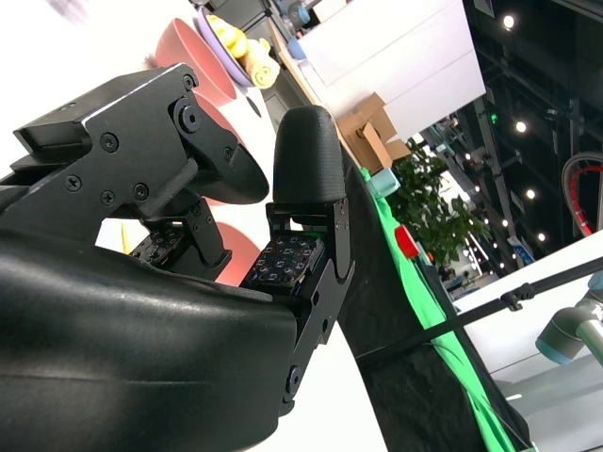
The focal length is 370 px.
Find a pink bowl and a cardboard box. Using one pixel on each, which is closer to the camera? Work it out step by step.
Pink bowl: pixel (246, 251), depth ≈ 29.6 cm
Cardboard box: pixel (367, 129), depth ≈ 224.0 cm
Comparison: 29.6 < 224.0
Closer to the camera: pink bowl
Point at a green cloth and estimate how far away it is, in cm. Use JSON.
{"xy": [421, 298], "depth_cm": 94.1}
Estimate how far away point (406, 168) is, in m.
3.999
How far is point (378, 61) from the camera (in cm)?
227.9
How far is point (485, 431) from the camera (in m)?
0.728
